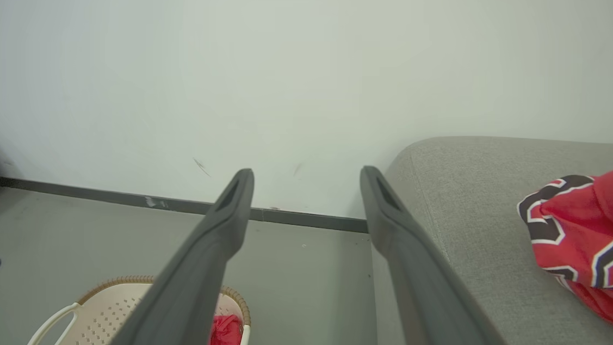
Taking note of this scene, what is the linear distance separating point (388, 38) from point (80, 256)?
88.4cm

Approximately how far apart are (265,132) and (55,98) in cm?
56.7

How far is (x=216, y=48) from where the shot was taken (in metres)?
0.502

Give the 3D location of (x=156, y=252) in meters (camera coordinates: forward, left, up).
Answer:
(0.683, 0.391, -0.209)

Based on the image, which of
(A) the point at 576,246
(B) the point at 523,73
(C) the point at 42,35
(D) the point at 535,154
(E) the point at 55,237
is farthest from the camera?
(E) the point at 55,237

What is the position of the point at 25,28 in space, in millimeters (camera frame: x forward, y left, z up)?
(531, 631, 324)

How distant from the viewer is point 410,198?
365mm

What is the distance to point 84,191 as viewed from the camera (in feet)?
2.738

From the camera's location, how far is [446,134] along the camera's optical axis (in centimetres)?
52.9

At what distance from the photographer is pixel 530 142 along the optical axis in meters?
0.409

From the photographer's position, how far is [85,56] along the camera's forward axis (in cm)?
55.3

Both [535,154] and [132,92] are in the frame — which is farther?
[132,92]

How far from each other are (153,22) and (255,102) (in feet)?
0.807

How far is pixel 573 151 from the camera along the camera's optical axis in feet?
1.207

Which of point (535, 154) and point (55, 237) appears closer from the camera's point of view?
point (535, 154)

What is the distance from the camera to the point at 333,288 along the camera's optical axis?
614 mm

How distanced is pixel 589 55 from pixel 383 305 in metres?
0.497

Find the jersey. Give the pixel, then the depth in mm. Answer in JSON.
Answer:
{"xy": [586, 233], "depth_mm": 169}
